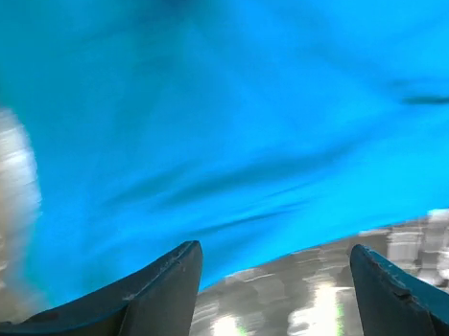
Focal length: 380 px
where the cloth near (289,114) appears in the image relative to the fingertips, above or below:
above
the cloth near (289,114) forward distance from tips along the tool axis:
0.11 m
